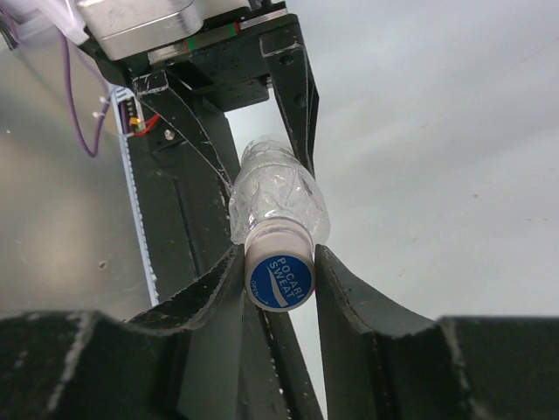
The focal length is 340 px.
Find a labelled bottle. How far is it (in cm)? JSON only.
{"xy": [278, 213], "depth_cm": 16.8}
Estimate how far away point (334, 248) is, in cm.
40.1
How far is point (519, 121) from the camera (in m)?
0.395
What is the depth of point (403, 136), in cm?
42.0
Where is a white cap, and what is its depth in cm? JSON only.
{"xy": [278, 245], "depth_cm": 13.3}
